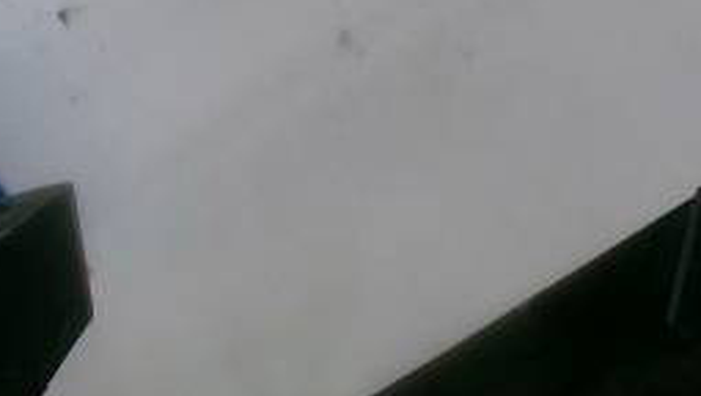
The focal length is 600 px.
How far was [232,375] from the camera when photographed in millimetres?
331

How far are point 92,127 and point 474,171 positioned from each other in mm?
200

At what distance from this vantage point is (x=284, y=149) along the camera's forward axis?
0.306 m

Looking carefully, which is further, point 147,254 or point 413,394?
point 413,394

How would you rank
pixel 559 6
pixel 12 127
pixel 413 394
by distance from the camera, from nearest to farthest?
pixel 559 6, pixel 12 127, pixel 413 394

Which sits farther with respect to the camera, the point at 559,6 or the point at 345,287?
the point at 345,287

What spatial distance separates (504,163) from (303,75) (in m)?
0.110

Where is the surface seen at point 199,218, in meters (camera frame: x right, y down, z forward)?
(-0.081, 0.011, 0.314)

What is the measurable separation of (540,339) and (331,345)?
0.197 meters

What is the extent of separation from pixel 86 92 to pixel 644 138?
0.283 m

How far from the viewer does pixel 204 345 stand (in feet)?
1.076

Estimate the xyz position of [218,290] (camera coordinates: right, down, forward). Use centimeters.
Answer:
(-7.2, 5.0, 32.2)

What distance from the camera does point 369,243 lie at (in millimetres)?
313

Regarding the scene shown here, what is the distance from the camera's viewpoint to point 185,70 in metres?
0.300

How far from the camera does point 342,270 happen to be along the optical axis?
12.48 inches

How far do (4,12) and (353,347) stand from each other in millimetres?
255

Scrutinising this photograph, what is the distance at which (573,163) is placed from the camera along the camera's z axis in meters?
0.302

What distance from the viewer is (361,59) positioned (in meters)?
0.295

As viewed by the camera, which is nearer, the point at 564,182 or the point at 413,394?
the point at 564,182

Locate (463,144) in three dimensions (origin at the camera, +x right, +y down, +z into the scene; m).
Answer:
(0.056, -0.027, 0.302)

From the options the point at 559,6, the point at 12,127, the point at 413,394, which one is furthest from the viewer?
the point at 413,394

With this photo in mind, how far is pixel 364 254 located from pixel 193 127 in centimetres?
11.0

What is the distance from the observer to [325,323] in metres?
0.323
